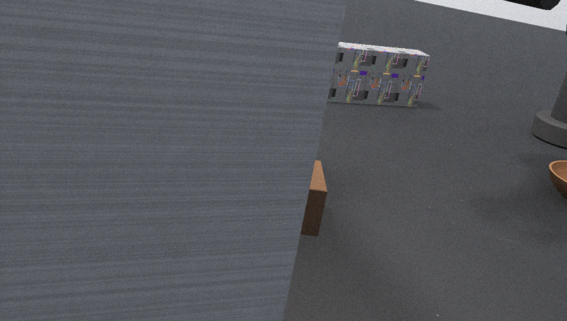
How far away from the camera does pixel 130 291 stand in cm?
24.5

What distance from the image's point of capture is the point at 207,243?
0.815ft

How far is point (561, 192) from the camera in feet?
2.200

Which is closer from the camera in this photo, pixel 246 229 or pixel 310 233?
pixel 246 229

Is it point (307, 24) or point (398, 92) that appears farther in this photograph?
point (398, 92)

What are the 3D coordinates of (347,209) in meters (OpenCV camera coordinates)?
(0.064, 0.049, 0.568)

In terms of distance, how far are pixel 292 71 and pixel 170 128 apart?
0.174 feet

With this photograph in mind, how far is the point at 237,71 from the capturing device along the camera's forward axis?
0.220 metres

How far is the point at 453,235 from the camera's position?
0.554 metres

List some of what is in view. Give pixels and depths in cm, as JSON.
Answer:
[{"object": "box", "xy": [378, 75], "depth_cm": 91.2}]

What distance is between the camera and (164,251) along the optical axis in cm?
24.3

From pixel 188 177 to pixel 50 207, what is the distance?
5.3cm

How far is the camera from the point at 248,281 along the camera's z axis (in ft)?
0.870

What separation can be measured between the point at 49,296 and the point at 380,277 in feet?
0.963

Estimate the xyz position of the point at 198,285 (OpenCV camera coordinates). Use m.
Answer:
(-0.038, 0.056, 0.257)

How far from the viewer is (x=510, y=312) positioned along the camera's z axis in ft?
1.475

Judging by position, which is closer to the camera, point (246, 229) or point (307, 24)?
point (307, 24)

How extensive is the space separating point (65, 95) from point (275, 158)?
0.285ft
